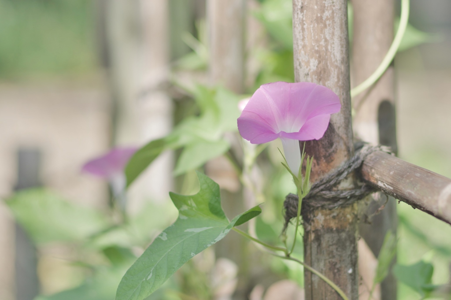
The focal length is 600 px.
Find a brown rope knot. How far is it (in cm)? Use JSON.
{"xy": [332, 181], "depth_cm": 31.3}
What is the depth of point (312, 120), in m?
0.290
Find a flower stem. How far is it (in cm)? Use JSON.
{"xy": [297, 221], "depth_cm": 30.7}
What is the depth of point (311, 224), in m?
0.326
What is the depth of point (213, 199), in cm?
32.1
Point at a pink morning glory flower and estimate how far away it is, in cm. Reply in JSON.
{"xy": [288, 116], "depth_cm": 30.1}
